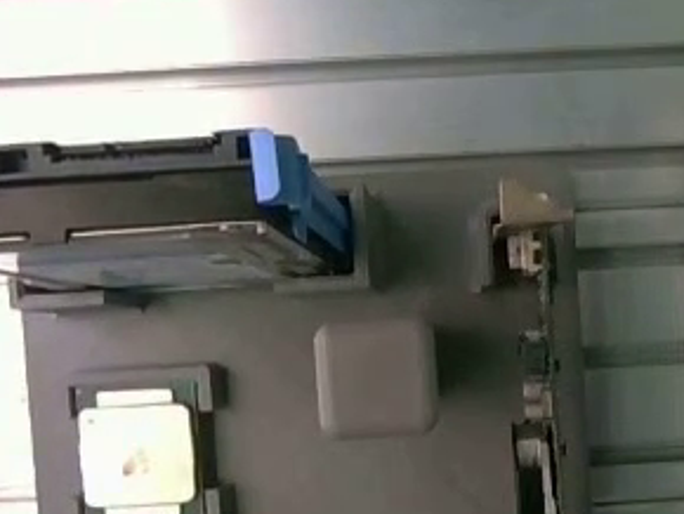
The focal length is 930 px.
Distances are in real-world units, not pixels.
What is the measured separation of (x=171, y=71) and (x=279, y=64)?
43 millimetres

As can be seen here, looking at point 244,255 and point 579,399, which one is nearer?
point 244,255

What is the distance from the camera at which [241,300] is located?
37.4 centimetres

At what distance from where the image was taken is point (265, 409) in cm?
37.1

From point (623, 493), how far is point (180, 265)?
0.643ft

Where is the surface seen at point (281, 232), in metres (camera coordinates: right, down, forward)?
(-0.014, -0.006, 0.237)

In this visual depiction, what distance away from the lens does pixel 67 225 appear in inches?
9.05

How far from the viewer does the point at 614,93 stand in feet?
1.210

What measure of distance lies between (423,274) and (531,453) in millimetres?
105

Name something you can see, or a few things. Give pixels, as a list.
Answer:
- holder [277,279]

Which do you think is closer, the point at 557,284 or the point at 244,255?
the point at 244,255

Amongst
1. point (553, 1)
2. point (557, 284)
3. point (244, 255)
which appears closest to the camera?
point (244, 255)

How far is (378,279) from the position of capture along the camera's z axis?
0.353m

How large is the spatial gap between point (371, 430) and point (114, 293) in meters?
0.157

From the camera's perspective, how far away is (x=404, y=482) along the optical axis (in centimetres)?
36.3

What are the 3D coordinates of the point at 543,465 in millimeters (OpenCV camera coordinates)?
(63, 65, 281)

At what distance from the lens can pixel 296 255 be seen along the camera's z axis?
0.281m

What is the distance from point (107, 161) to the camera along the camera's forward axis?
230mm
